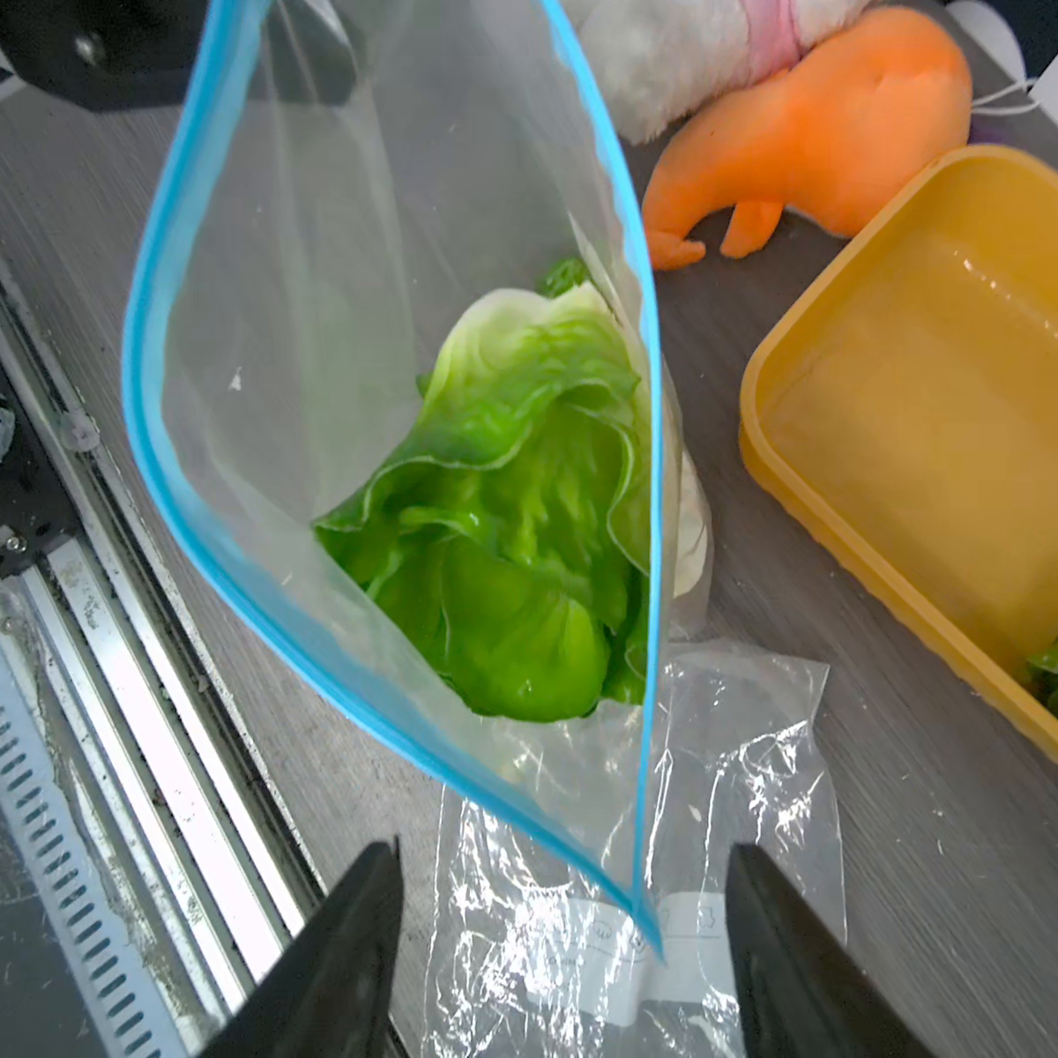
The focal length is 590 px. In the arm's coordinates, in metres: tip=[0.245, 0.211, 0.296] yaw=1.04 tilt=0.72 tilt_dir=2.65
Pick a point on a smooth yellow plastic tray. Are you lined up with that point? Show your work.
Smooth yellow plastic tray: at (957, 441)
Where the gripper would land, going straight down: (598, 747)
Offset right in the picture: about 0.234 m
Offset up in the picture: about 0.180 m
Picture right, in the arm's axes = (cos(yaw), sin(yaw)) = (cos(1.04), sin(1.04)) = (0.506, 0.862)
Picture up, in the arm's axes = (-sin(yaw), cos(yaw)) = (-0.862, 0.506)
Move = offset right * picture right + offset up * picture up = 0.234 * (0.506, 0.862) + 0.180 * (-0.862, 0.506) = (-0.037, 0.293) m
Goal = tip + move = (0.245, 0.211) + (-0.037, 0.293) = (0.208, 0.504) m
Distance to move = sqrt((-0.037)^2 + 0.293^2) = 0.295 m
Lined up (within 0.02 m)? 0.295 >= 0.02, so no
